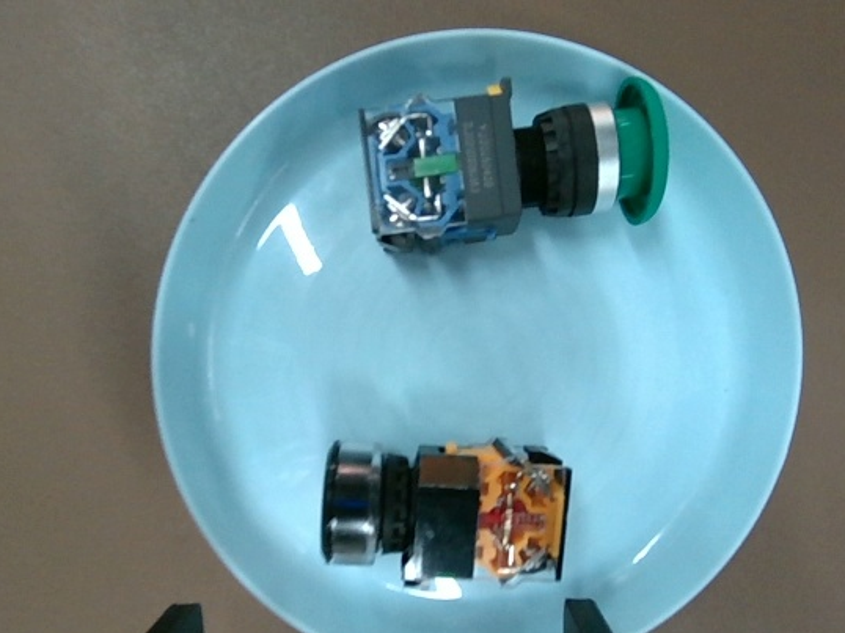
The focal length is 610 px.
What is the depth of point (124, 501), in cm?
19.2
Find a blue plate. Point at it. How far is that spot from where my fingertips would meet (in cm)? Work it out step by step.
Where the fingertips would meet: at (387, 613), depth ≈ 16.4 cm
Blue plate: at (629, 349), depth ≈ 18.9 cm
Forward = object depth − fingertip depth = 18.9 − 16.4 = 2.5 cm
Right of the fingertips ≈ 7.3 cm
Down from the fingertips ≈ -7.3 cm
Distance = √(forward² + right² + down²) = √(2.5² + 7.3² + (-7.3)²) = 10.6 cm
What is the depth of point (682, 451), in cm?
19.1
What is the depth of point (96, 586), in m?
0.193
